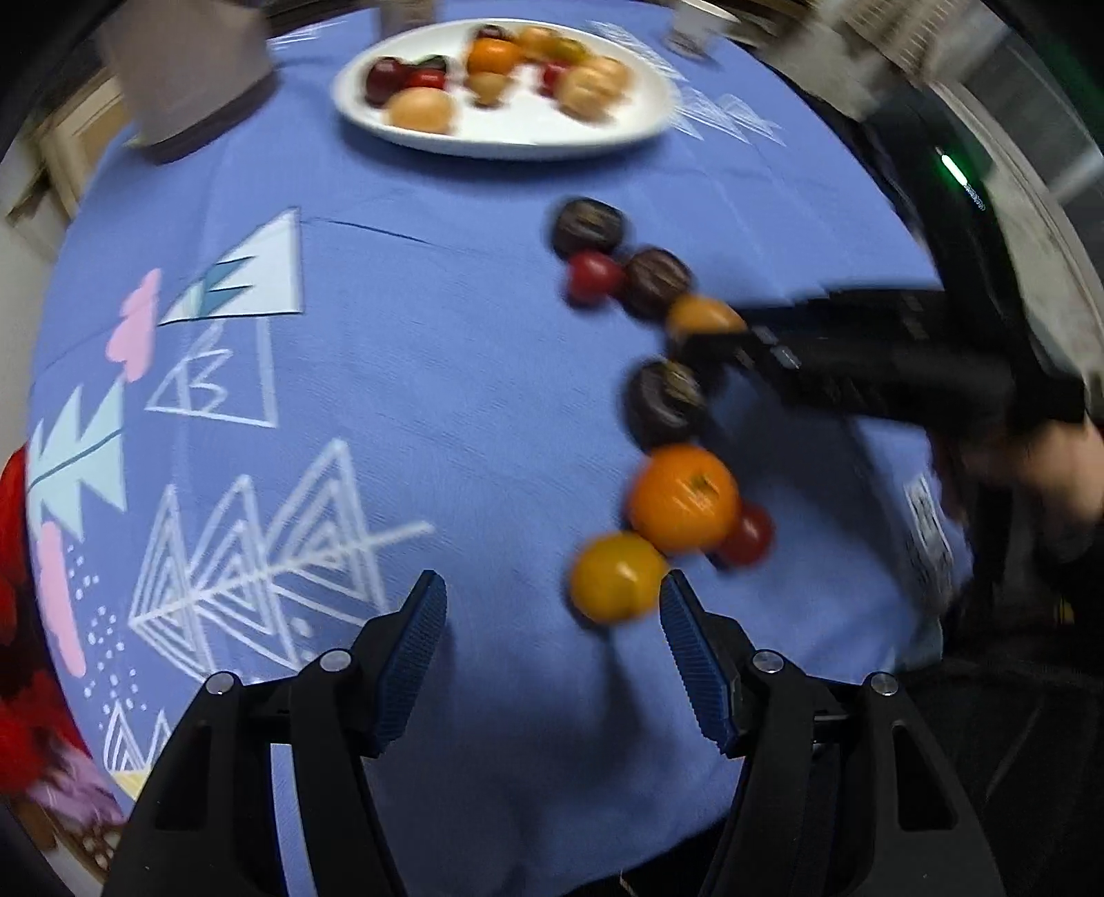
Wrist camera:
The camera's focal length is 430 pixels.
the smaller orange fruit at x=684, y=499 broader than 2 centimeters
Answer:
yep
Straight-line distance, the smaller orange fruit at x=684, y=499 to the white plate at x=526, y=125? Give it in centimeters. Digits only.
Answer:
26.7
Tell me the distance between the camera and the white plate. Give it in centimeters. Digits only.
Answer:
22.2
